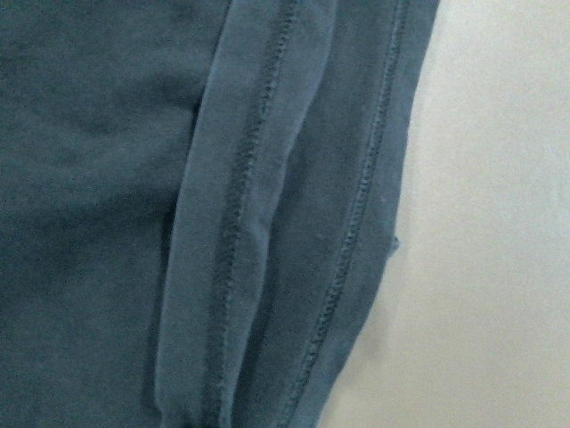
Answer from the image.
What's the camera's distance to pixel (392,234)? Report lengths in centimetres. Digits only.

15.9

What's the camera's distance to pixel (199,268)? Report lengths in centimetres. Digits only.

14.0

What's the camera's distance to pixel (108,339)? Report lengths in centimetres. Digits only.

13.3

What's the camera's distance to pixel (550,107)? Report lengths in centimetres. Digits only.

20.8

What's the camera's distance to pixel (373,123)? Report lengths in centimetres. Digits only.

16.0

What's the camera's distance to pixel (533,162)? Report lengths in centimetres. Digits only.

20.3

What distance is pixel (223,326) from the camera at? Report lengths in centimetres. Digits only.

14.0

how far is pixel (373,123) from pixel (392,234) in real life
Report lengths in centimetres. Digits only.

4.4

